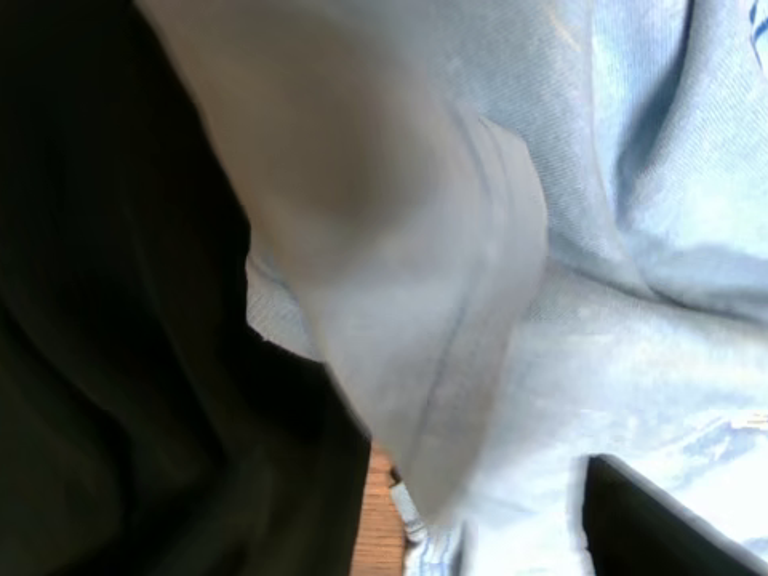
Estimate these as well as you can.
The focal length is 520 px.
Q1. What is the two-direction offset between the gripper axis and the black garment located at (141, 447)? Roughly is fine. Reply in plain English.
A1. Move 90 mm left and 44 mm down.

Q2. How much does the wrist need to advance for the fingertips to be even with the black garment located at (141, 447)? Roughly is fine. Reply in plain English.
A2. That'd be 53 mm.

